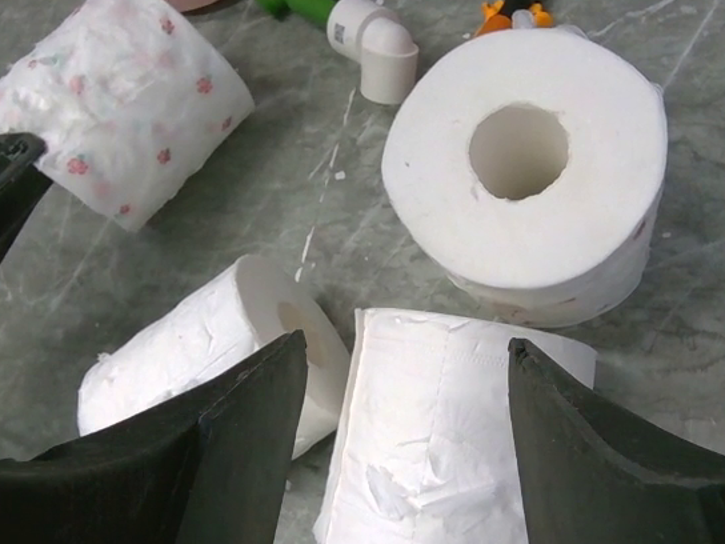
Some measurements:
To bring the tool in line with the rose-dotted paper towel roll seen at (125, 91), nudge it left.
To bring the tool in line with the plain embossed roll seen at (525, 148), nudge it right.
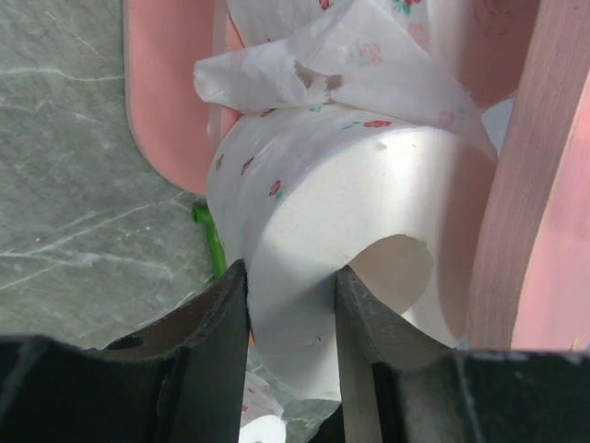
To bring the tool in line with the rose-dotted paper towel roll seen at (345, 186), nudge it right.
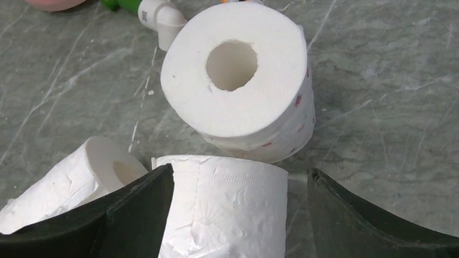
To bring the tool in line with the plain white roll seen at (100, 168), nudge it left.
